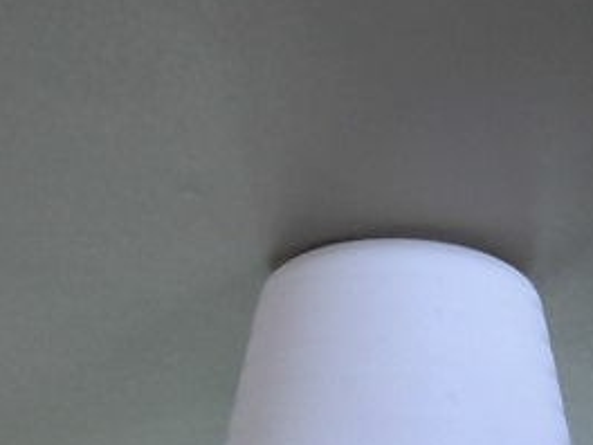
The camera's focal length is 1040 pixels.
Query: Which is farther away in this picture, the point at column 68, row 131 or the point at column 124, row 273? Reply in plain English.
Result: Of the point at column 68, row 131 and the point at column 124, row 273, the more remote from the camera is the point at column 124, row 273.
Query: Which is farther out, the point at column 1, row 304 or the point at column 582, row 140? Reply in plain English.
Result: For the point at column 1, row 304 versus the point at column 582, row 140, the deeper object is the point at column 1, row 304.
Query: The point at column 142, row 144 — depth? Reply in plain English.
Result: The camera is separated from the point at column 142, row 144 by 16.9cm.
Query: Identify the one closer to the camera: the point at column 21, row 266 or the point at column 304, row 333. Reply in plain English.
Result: Of the point at column 21, row 266 and the point at column 304, row 333, the shallower in depth is the point at column 304, row 333.
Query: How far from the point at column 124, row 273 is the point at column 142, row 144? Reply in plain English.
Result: The distance of the point at column 142, row 144 from the point at column 124, row 273 is about 5.7cm.
